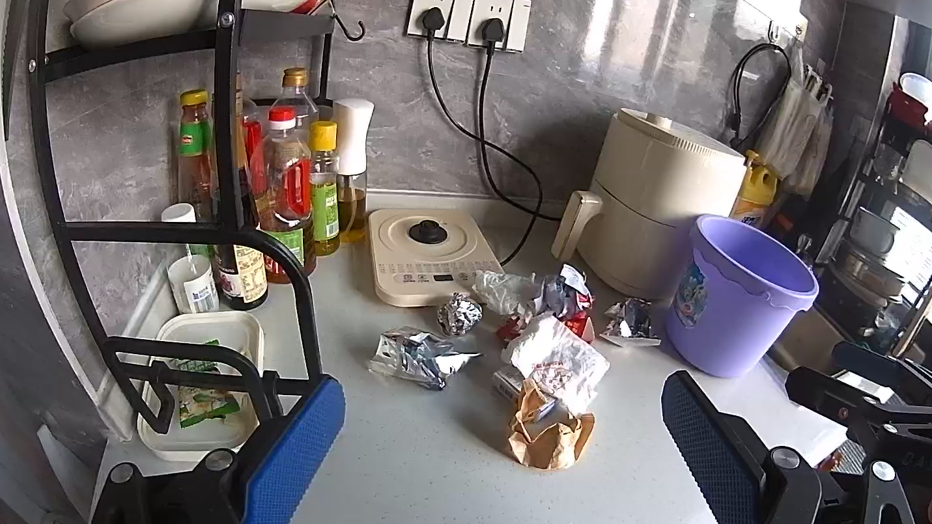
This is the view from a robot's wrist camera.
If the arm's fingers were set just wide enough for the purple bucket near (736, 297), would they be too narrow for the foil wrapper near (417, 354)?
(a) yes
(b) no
b
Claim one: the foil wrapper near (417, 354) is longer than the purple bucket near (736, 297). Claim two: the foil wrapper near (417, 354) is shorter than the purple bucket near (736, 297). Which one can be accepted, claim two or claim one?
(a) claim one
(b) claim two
b
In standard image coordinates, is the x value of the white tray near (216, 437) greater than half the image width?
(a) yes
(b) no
b
